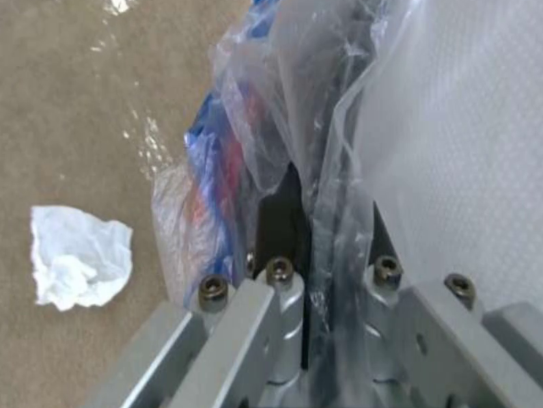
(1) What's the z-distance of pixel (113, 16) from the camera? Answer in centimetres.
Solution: 43.5 centimetres
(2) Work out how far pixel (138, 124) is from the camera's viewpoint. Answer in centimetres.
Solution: 44.5 centimetres
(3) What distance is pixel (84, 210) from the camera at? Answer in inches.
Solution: 16.6 inches
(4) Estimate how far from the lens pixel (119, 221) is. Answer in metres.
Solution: 0.435 metres
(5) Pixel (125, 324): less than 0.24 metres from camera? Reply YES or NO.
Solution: NO
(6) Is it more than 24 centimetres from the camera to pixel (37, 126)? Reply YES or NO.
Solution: YES
